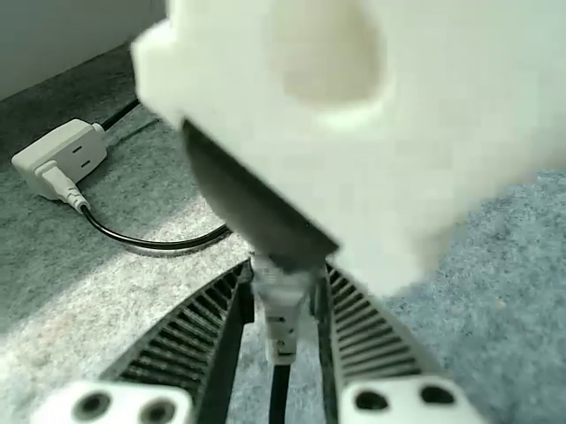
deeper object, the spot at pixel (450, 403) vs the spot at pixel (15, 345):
spot at pixel (15, 345)
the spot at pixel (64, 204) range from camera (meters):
0.248
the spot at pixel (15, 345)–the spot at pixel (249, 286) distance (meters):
0.137
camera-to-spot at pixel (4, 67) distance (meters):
0.335
